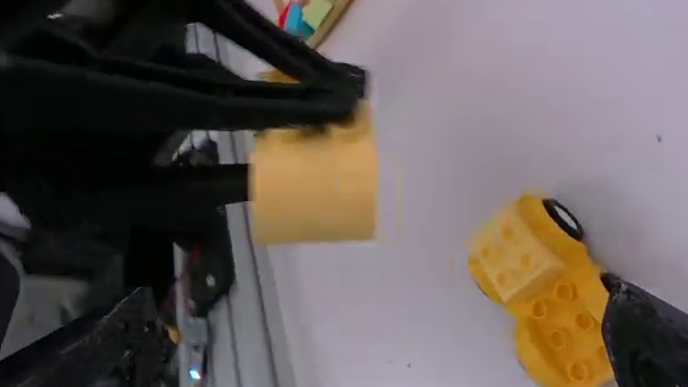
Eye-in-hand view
If only the left half of the picture were blacked out, would the wheel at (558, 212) be mostly blacked out too?
=> No
Suppose the yellow block at (312, 179) gets carried past the wheel to its far side. Would it go left or right across the image?
=> Right
Suppose a depth sensor read the wheel as exactly as far away as the yellow block at (312, 179), and the reading for the yellow block at (312, 179) was accurate. Was the reading for the wheel too high or too low?
=> Too low
Under the convention that brightness falls off with distance from the lens in a depth image, which object shows up more dimly, the yellow block at (312, 179) or the wheel?
=> The wheel
